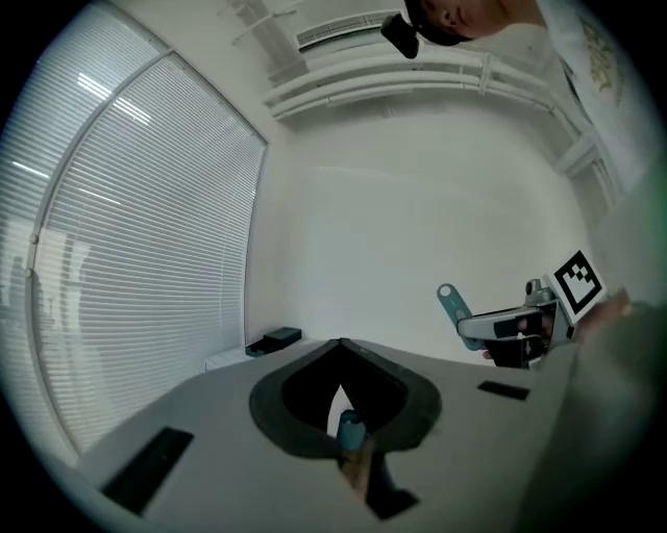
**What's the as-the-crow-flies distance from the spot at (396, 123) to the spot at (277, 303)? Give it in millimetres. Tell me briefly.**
The distance separating the spot at (396, 123) and the spot at (277, 303) is roughly 1819 mm.

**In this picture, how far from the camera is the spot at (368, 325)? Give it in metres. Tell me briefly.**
The distance from the camera to the spot at (368, 325) is 0.924 m.

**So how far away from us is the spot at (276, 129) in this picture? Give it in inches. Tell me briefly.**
The depth of the spot at (276, 129) is 45.6 in.

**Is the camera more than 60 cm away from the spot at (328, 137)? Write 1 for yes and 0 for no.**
1

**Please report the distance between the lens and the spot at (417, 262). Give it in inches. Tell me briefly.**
Measured from the camera, the spot at (417, 262) is 34.8 in away.

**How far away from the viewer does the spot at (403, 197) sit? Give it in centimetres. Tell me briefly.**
The spot at (403, 197) has a depth from the camera of 95.6 cm.

